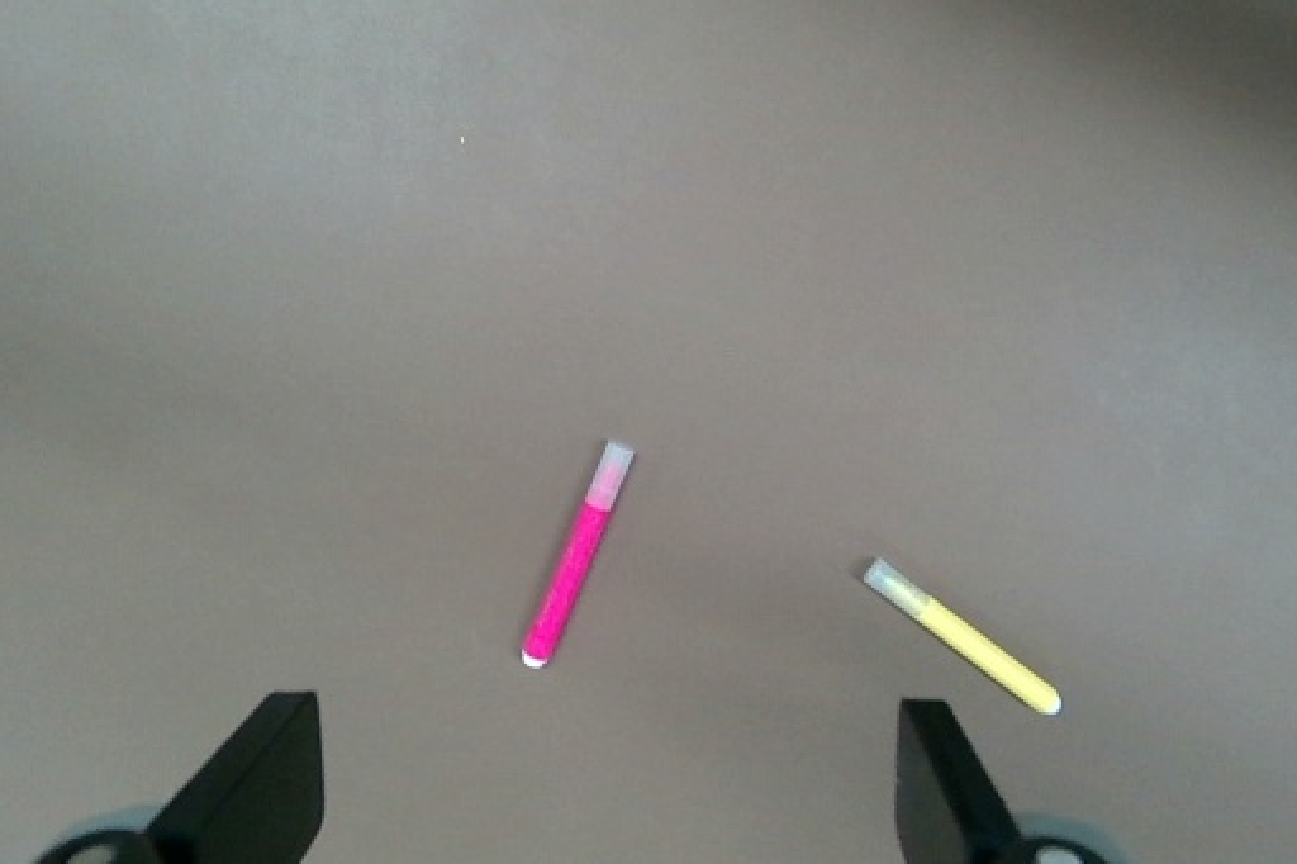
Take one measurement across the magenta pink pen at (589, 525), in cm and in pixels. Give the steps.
True span ≈ 13.5 cm
Edge pixels: (531, 667), (622, 447)
Apparent span = √((622 - 531)² + (667 - 447)²) = 238 px
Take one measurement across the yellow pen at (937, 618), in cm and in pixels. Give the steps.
True span ≈ 13.6 cm
Edge pixels: (868, 567), (1059, 709)
Apparent span = √((1059 - 868)² + (709 - 567)²) = 238 px
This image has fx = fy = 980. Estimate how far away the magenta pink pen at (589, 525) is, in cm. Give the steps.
Depth = focal length · true span / apparent span = 980 · 13.5 / 238 = 55.6 cm
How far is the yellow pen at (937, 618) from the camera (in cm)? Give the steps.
Depth = focal length · true span / apparent span = 980 · 13.6 / 238 = 56.0 cm
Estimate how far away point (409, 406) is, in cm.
54.2
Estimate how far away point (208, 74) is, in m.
0.529
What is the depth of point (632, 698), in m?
0.555
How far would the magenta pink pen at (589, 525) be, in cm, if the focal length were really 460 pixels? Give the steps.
Depth = focal length · true span / apparent span = 460 · 13.5 / 238 = 26.1 cm
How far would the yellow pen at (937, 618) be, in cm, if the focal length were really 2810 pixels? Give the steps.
Depth = focal length · true span / apparent span = 2810 · 13.6 / 238 = 160.6 cm
